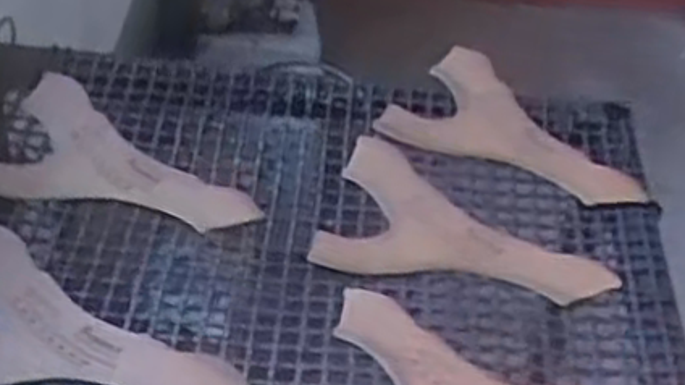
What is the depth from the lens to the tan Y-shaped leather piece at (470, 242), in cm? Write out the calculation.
Edge pixels: (346, 163), (617, 288)
Physical size across the line of sight ≈ 23.0 cm
Size in the image = √((617 − 346)² + (288 − 163)²) = 298 px
Focal length ≈ 1120 px
Distance = focal length × physical size / size in the image = 1120 × 23.0 / 298 = 86.4 cm
